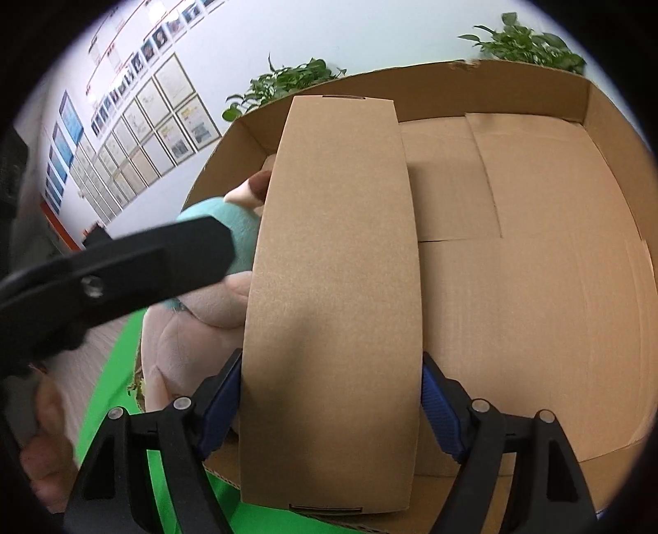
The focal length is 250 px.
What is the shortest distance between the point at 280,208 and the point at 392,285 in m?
0.082

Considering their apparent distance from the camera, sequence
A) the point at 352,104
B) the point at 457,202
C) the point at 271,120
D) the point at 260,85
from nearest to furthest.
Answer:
the point at 352,104 < the point at 457,202 < the point at 271,120 < the point at 260,85

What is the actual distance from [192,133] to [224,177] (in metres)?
1.665

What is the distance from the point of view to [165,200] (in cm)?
192.9

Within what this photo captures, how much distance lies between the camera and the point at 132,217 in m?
2.248

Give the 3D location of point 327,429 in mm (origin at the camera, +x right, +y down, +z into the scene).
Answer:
(-3, 78, 112)

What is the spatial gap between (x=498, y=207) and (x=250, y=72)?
1.451 metres

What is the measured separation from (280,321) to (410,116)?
30.1 centimetres

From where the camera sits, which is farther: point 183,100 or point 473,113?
point 183,100

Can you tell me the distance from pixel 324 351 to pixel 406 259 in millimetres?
69

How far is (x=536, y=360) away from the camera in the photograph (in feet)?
0.422

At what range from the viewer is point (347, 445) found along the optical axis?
10.9 cm

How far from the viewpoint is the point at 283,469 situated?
0.338 feet

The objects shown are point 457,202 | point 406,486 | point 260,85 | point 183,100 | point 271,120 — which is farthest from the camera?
point 183,100

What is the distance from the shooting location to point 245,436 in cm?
10.6

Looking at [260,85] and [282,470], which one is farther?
[260,85]

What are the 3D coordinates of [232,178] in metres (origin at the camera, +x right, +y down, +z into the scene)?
(-0.133, -0.132, 0.295)

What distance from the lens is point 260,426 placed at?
0.361 feet

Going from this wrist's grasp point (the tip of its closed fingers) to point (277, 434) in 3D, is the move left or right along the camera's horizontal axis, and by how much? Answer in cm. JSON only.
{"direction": "left", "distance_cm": 3.0}

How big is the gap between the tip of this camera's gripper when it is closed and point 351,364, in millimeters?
13

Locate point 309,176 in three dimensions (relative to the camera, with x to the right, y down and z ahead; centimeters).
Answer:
(-1.5, -6.8, 15.8)

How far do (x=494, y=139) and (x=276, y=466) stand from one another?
13.99 inches

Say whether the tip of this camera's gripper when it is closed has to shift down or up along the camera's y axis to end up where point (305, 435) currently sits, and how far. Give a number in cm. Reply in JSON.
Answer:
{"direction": "down", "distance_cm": 4.6}

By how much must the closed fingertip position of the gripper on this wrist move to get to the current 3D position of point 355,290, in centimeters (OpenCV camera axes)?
(1.2, -2.9, 0.7)

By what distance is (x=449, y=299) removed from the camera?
17.4cm

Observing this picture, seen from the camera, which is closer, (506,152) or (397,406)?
(397,406)

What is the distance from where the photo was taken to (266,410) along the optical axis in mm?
114
